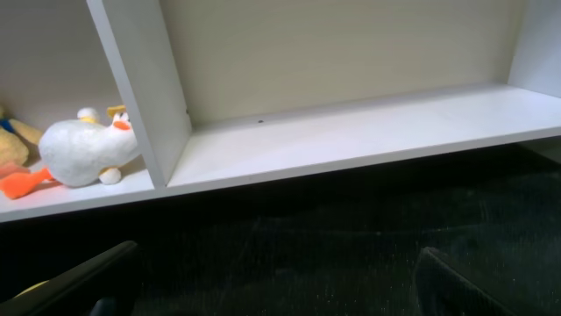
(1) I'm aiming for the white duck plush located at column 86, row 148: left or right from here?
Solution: left
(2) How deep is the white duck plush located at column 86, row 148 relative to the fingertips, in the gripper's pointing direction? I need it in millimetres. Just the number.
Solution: 203
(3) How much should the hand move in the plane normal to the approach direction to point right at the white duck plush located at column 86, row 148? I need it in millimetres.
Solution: 214 to the left, 62 down
